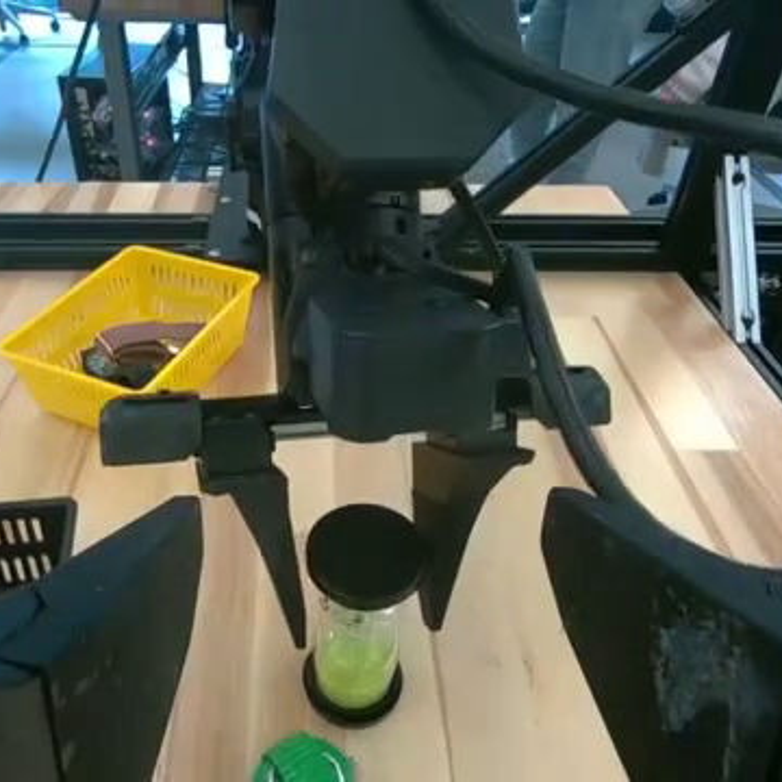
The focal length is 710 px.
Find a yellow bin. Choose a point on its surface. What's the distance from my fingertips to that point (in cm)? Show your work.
Where the fingertips would meet: pixel (382, 520), depth ≈ 11.0 cm
Yellow bin: pixel (150, 285), depth ≈ 54.4 cm
Ahead = object depth - fingertip depth = 54.4 - 11.0 = 43.4 cm
Right of the fingertips ≈ -13.9 cm
Down from the fingertips ≈ -10.6 cm
Distance = √(ahead² + right² + down²) = √(43.4² + (-13.9)² + (-10.6)²) = 46.8 cm
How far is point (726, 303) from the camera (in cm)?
55.9
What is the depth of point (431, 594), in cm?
27.1
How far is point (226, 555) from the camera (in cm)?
38.6
